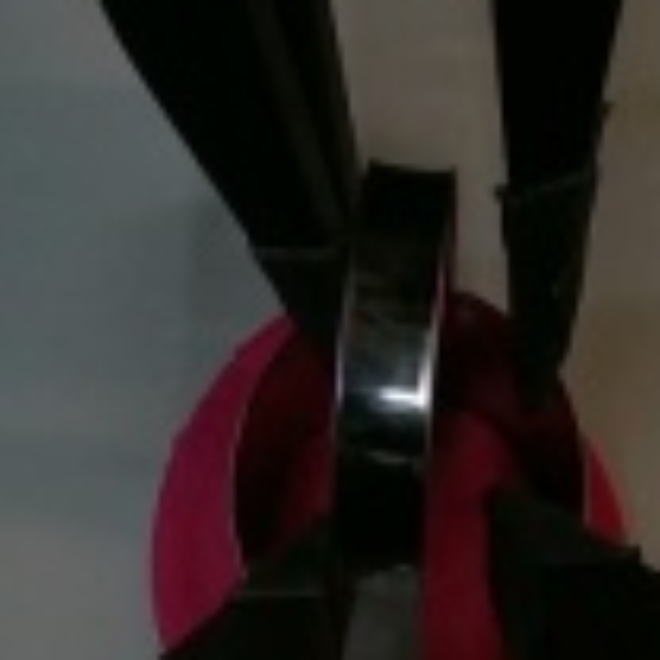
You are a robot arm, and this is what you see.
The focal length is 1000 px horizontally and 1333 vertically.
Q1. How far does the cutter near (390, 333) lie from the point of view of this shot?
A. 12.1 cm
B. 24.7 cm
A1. A.

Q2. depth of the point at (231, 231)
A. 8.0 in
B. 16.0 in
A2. A.

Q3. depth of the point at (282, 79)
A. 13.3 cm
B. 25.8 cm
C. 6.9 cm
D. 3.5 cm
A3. A.

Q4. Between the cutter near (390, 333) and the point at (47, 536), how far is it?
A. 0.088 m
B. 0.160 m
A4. A.

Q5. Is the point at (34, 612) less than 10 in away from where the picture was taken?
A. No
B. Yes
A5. B.

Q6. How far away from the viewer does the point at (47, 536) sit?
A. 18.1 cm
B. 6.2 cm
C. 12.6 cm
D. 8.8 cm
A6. A.

